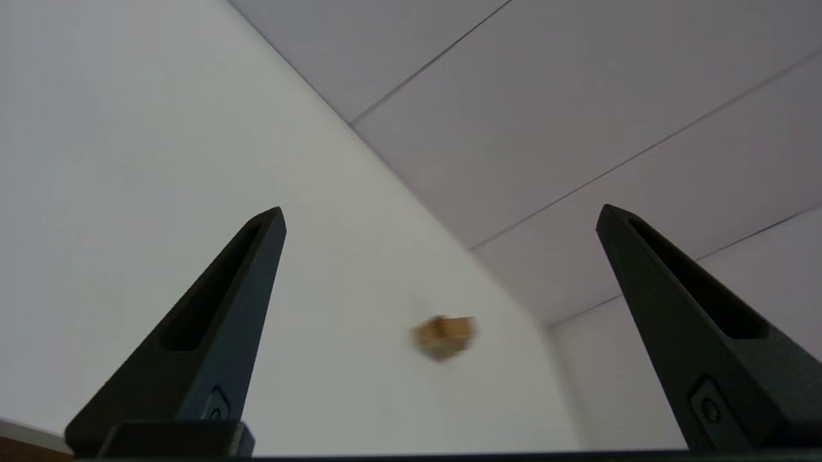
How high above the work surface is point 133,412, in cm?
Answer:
19.4 centimetres
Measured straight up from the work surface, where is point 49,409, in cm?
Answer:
0.0 centimetres
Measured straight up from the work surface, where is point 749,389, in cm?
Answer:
26.9 centimetres
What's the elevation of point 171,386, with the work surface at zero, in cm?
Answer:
19.6 centimetres
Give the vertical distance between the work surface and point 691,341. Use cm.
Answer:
26.6 centimetres
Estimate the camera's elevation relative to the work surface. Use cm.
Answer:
26.3 centimetres
